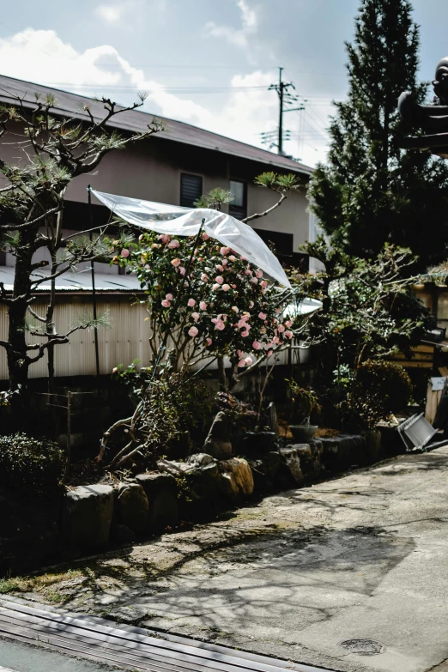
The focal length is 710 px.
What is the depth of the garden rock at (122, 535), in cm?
773.4
